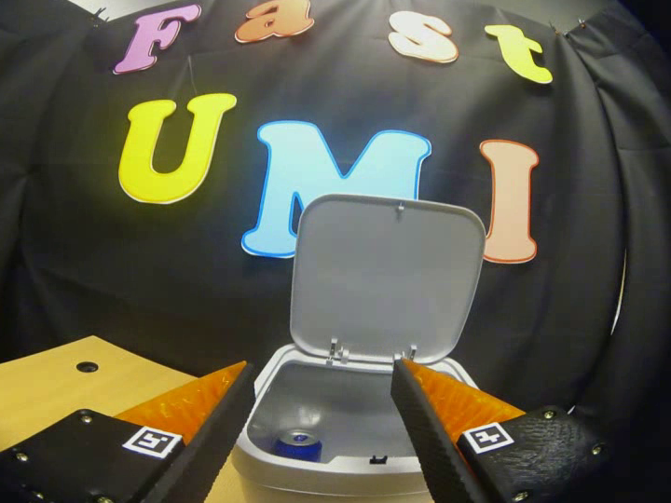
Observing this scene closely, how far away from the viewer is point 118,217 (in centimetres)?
55.7

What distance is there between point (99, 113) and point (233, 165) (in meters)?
0.503

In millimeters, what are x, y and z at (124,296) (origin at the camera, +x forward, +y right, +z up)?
(569, -498, -129)

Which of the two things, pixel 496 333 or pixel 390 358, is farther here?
pixel 496 333

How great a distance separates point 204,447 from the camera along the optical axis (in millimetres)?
69

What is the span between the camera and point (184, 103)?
0.553 meters

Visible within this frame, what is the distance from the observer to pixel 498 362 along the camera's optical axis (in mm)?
562

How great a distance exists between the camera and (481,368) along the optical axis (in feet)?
1.850

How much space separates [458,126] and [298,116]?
1.113 feet

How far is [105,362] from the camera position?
0.475 meters

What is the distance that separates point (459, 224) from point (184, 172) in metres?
0.549

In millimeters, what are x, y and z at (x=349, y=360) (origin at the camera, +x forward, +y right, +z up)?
(303, 16, -134)

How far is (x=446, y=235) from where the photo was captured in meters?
0.277

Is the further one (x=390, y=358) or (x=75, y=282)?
(x=75, y=282)

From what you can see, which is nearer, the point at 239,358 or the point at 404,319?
the point at 404,319

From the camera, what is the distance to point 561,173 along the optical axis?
0.539 meters

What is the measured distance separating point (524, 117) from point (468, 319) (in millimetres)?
551

